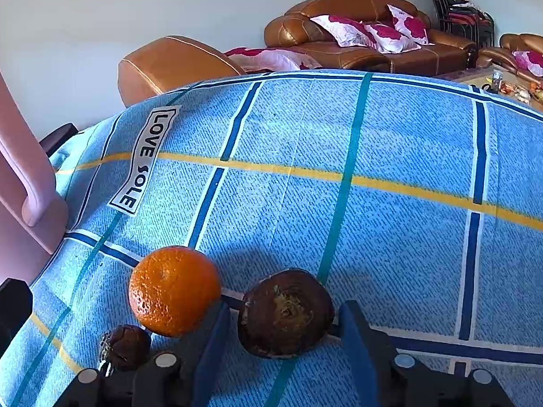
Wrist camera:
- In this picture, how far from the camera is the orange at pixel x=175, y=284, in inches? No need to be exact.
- 5 inches
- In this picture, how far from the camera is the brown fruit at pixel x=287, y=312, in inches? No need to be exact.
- 4 inches
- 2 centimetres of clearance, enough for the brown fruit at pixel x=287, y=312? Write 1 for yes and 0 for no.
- 0
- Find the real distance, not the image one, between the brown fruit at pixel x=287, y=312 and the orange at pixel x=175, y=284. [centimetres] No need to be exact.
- 5 centimetres
